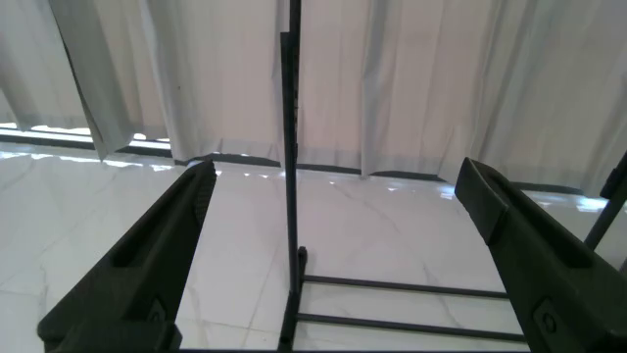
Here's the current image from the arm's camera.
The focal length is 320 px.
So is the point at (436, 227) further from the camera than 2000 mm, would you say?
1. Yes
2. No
2
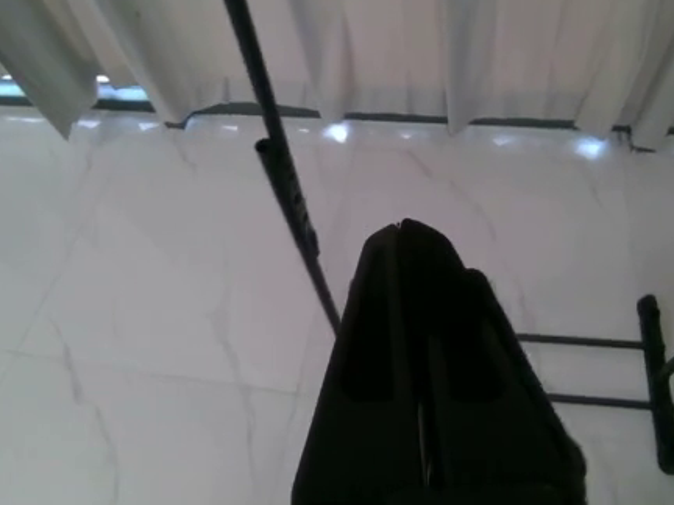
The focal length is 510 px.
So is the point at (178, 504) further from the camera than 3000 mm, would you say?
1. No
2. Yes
1
